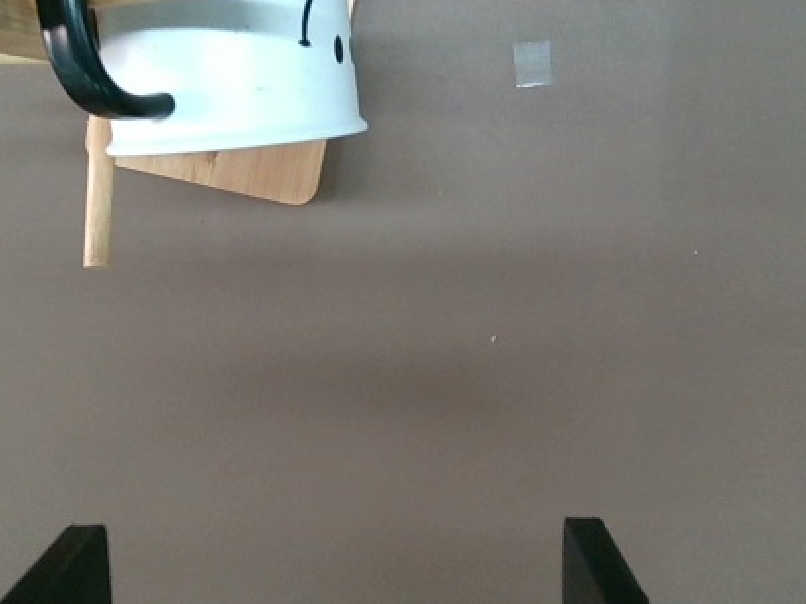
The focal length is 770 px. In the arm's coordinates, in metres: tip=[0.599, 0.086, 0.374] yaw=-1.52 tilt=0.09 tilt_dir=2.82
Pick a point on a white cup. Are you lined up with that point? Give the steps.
White cup: at (257, 70)
Spot straight below the gripper: (393, 241)
Error right in the image ≈ -0.033 m
Error up in the image ≈ 0.103 m
Image right, in the arm's axes = (cos(yaw), sin(yaw)) = (cos(-1.52), sin(-1.52)) = (0.051, -0.999)
Image up, in the arm's axes = (-sin(yaw), cos(yaw)) = (0.999, 0.051)
Move = error right · image right + error up · image up = -0.033 · (0.051, -0.999) + 0.103 · (0.999, 0.051) = (0.101, 0.038) m
Target = tip + move = (0.599, 0.086) + (0.101, 0.038) = (0.700, 0.124) m
Distance to move = √(0.101² + 0.038²) = 0.108 m
Lined up (within 0.02 m)? 0.108 ≥ 0.02, so no
